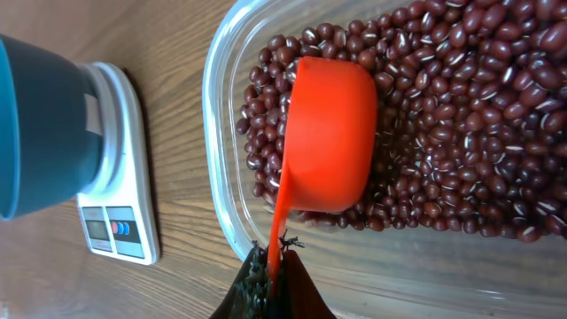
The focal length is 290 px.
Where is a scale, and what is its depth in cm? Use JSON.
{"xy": [115, 199], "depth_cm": 30.0}
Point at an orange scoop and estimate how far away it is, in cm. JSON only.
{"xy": [333, 107], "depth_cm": 9.6}
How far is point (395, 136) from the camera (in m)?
0.121
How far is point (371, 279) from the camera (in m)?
0.161
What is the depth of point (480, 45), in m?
0.101
